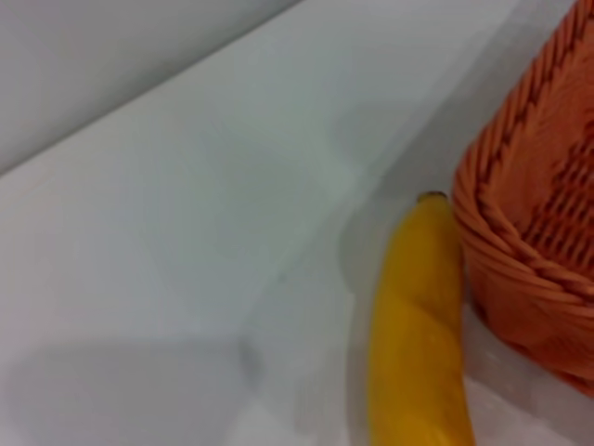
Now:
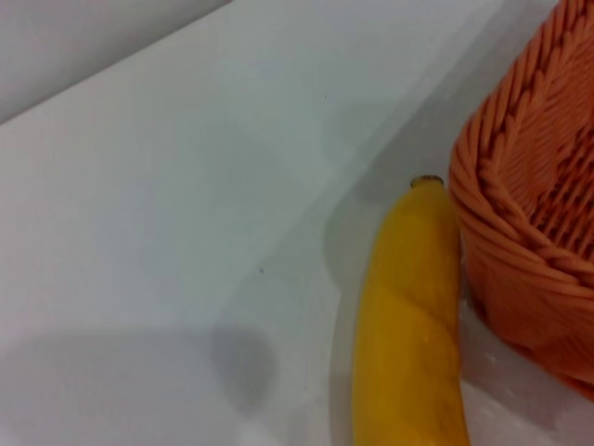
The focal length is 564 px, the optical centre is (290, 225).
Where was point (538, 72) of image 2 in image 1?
[530, 104]
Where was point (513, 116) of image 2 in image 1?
[508, 145]
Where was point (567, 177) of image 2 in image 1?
[561, 190]
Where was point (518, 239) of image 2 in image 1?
[511, 253]
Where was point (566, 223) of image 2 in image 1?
[560, 232]
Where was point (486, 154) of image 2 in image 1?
[484, 179]
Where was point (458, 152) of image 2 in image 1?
[459, 177]
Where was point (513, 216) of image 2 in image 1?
[507, 233]
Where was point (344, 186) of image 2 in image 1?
[357, 200]
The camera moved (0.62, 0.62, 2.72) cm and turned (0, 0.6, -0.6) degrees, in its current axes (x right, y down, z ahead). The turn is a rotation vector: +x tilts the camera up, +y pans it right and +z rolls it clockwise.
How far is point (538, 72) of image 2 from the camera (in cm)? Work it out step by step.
Same point in image 1: (530, 104)
Lens distortion: small
With the camera's turn undone = (530, 104) rotated by (0, -0.6, 0.6) degrees = (524, 107)
Shift in y = 107 - 72 = 35 px
Pixels from centre = 107 - 225 = -118 px
Depth = (focal length * move down - pixels from centre * move ahead) / shift = (564 * 0.62 - (-118) * 2.72) / 35 = (349.68 - (-320.96)) / 35 = 670.64 / 35 = 19.2 cm
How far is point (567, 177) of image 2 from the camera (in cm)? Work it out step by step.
Same point in image 1: (561, 190)
Lens distortion: small
With the camera's turn undone = (561, 190) rotated by (0, -0.6, 0.6) degrees = (554, 193)
Shift in y = 193 - 177 = 16 px
Pixels from centre = 193 - 225 = -32 px
Depth = (focal length * move down - pixels from centre * move ahead) / shift = (564 * 0.62 - (-32) * 2.72) / 16 = (349.68 - (-87.04)) / 16 = 436.72 / 16 = 27.3 cm
